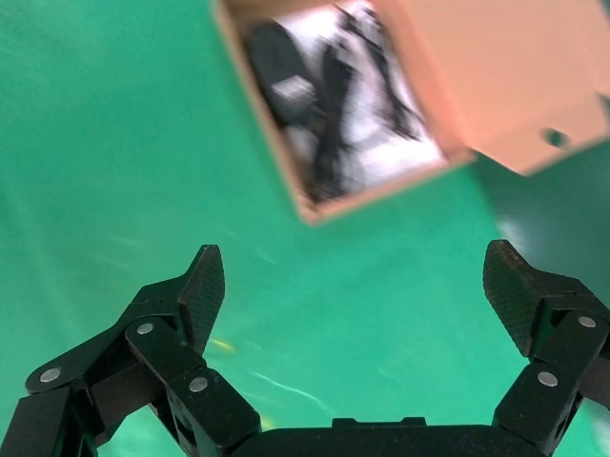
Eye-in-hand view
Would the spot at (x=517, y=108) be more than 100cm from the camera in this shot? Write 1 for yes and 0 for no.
0

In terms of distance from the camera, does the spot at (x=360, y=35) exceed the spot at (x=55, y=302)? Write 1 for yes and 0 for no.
1

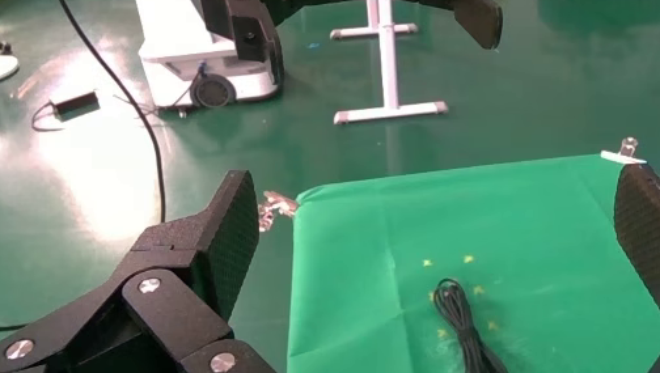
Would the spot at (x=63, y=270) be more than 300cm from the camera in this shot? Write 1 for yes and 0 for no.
0

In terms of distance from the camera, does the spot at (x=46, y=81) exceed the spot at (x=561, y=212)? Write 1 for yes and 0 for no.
1

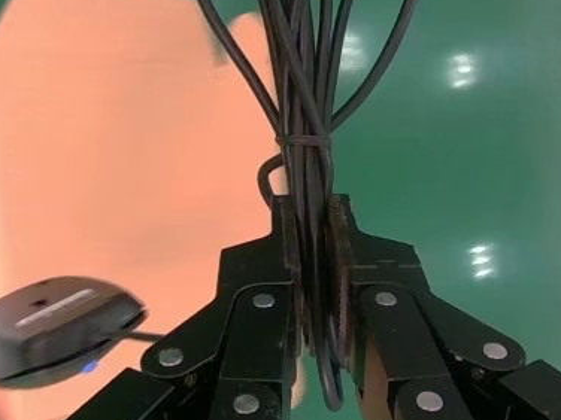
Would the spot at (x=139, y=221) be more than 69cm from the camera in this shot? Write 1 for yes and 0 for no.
0

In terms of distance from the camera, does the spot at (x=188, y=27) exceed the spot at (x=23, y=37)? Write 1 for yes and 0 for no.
1

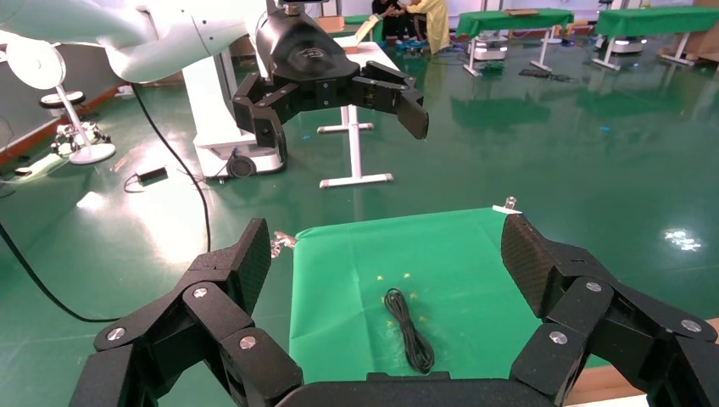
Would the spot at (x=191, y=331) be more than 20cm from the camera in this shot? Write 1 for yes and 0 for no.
0

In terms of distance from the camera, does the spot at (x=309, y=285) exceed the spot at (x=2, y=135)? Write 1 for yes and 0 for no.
0

